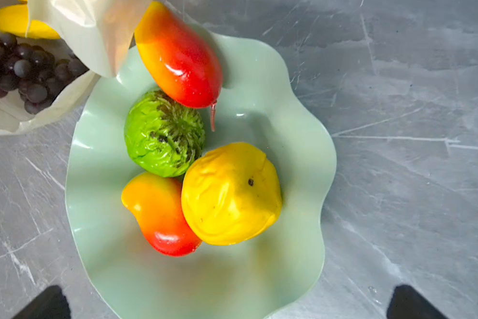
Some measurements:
**To get the bumpy green fruit at (x=165, y=129) to the green dish at (x=197, y=299), which way does it have to go in the frame: down or up?**
Down.

**If the green dish at (x=197, y=299) moves right, does it get farther from the gripper? (Y/N)**
N.

**Should the gripper move to the right or to the left in order to line up with the bumpy green fruit at (x=165, y=129)?**
Left.

